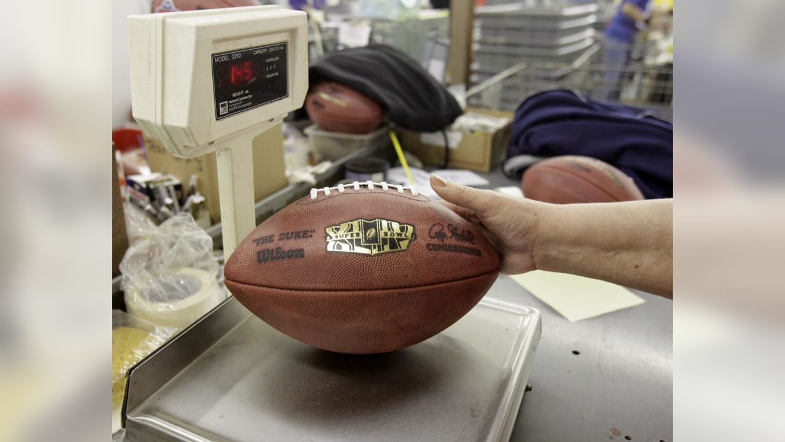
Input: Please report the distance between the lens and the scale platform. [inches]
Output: 29.3 inches or so.
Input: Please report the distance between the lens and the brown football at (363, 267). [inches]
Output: 28.0 inches or so.
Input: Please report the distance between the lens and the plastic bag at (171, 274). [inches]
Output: 37.4 inches or so.
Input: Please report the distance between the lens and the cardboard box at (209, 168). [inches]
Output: 43.6 inches or so.
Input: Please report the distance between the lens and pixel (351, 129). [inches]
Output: 59.2 inches or so.
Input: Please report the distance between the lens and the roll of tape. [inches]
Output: 36.1 inches or so.
